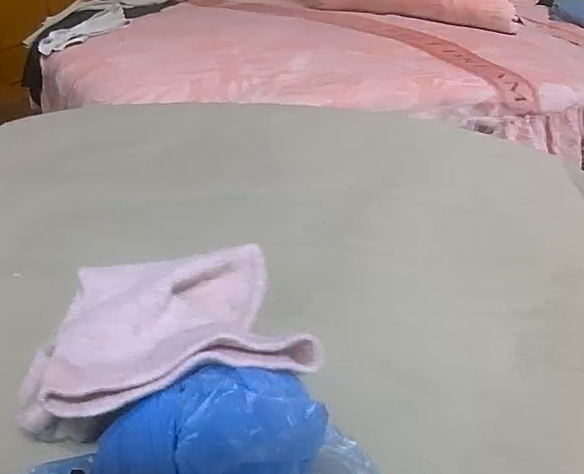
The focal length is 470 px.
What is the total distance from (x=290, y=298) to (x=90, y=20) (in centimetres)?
153.6

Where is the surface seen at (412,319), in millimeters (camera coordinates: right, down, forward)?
(50, 31, 185)

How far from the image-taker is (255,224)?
0.793ft

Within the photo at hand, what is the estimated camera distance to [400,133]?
1.138 feet

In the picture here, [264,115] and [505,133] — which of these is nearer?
[264,115]

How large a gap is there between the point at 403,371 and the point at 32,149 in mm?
360

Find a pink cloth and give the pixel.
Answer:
(164,328)

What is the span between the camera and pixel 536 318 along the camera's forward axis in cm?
18.7

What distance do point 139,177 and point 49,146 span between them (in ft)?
0.448

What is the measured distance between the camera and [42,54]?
1.246m

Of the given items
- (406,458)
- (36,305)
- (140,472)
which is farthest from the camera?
(36,305)

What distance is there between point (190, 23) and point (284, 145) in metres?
1.031

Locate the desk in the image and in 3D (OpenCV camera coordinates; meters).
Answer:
(444,297), at (0.067, 0.023, 0.196)

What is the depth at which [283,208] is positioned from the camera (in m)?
0.255

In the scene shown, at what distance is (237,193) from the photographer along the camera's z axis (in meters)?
0.269

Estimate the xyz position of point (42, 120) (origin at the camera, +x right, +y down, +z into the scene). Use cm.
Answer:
(-25.4, -14.0, 44.2)

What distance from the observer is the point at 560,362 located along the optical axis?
16.6 cm

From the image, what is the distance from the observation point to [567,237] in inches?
9.54

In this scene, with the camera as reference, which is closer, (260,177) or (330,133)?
(260,177)
